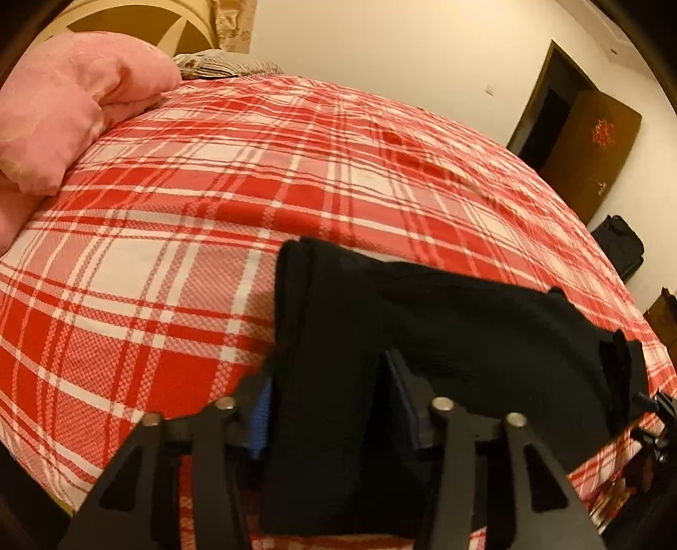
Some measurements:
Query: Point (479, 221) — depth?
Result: about 25.6 centimeters
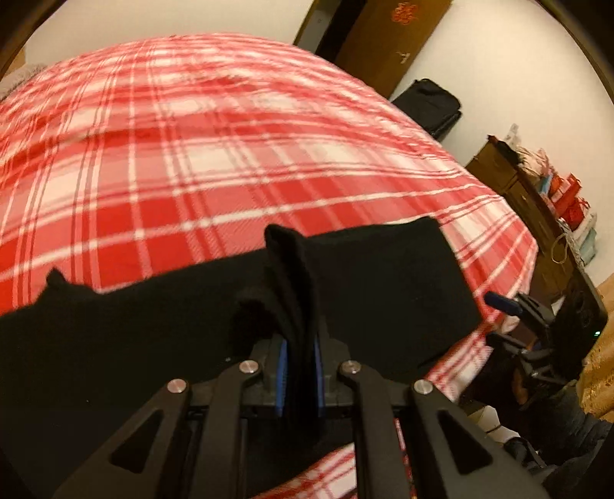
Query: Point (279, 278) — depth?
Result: about 10.8 centimeters
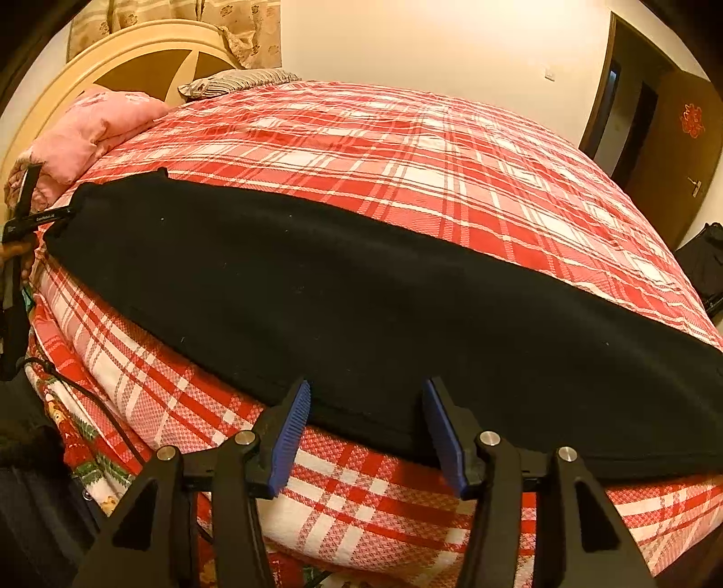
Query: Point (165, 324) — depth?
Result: about 14.1 centimeters
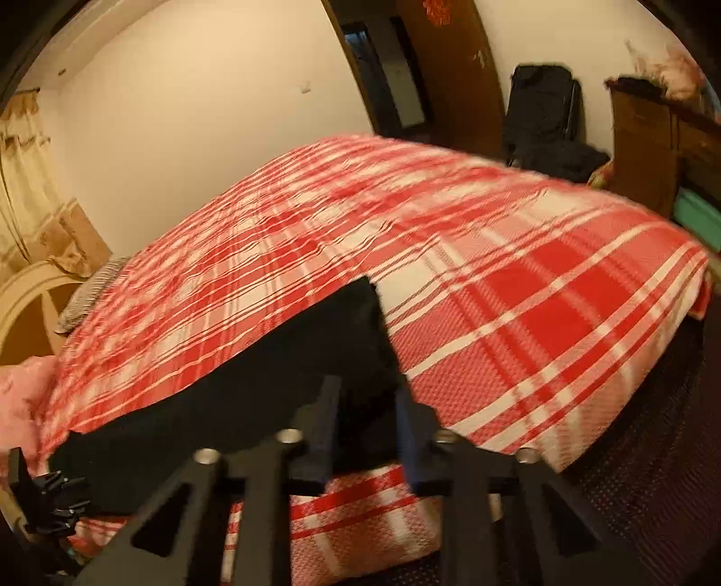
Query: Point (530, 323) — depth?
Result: about 12.4 centimeters
